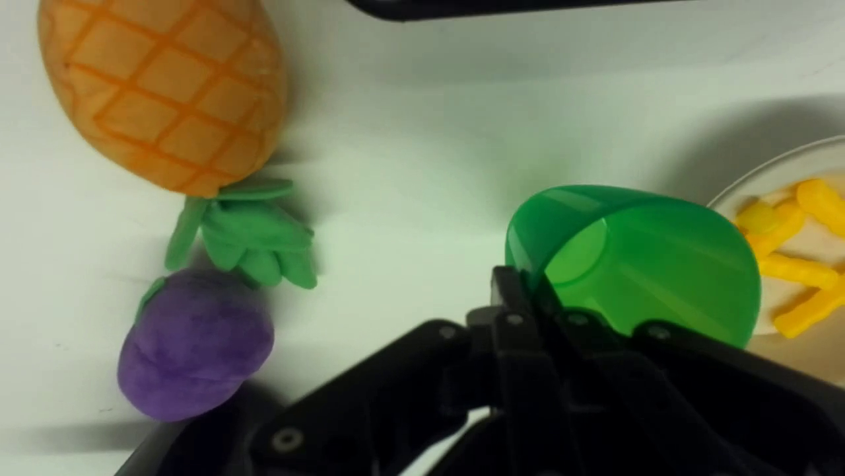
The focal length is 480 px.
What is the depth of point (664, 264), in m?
0.192
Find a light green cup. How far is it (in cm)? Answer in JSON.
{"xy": [660, 264], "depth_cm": 19.4}
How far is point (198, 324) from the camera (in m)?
0.233
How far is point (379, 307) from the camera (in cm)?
28.8
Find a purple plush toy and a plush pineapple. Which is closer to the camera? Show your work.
Purple plush toy: at (196, 344), depth ≈ 23.3 cm
Plush pineapple: at (166, 93), depth ≈ 17.3 cm
Compare the depths: 17.3 < 23.3
Closer to the camera: plush pineapple
